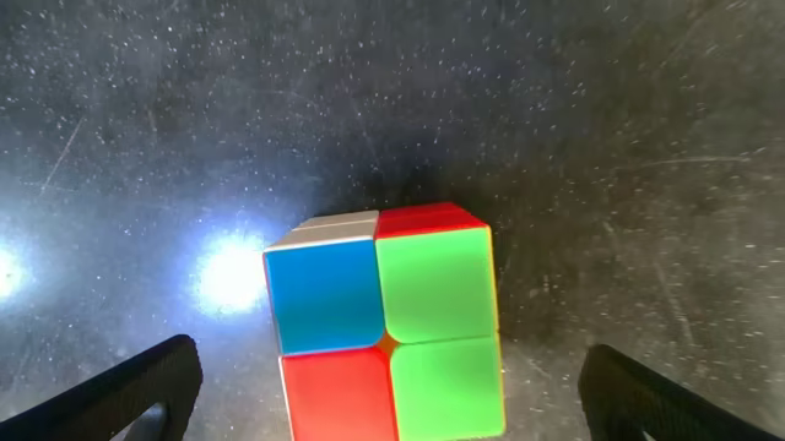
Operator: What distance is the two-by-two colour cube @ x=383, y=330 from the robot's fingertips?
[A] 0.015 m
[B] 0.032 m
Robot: [A]
